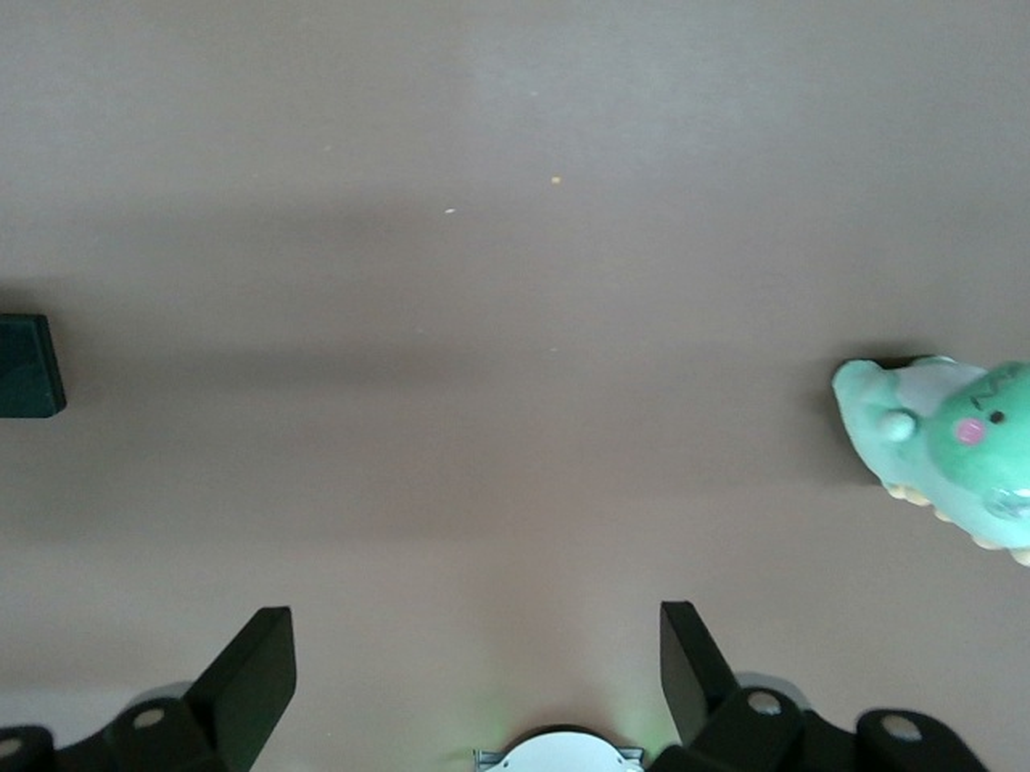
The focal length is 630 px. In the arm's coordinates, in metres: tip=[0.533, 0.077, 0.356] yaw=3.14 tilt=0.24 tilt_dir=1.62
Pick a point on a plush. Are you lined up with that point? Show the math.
Plush: pixel (939, 425)
Spot straight below the gripper: (493, 306)
Error right in the picture ≈ 0.302 m
Error up in the picture ≈ -0.062 m
Picture right, in the arm's axes = (cos(yaw), sin(yaw)) = (cos(3.14), sin(3.14)) = (-1.000, 0.002)
Picture up, in the arm's axes = (-sin(yaw), cos(yaw)) = (-0.002, -1.000)
Move = error right * picture right + error up * picture up = 0.302 * (-1.000, 0.002) + (-0.062) * (-0.002, -1.000) = (-0.302, 0.063) m
Target = tip + move = (0.533, 0.077) + (-0.302, 0.063) = (0.231, 0.140) m
Distance to move = sqrt((-0.302)^2 + 0.063^2) = 0.309 m
Lined up (within 0.02 m)? 0.309 >= 0.02, so no
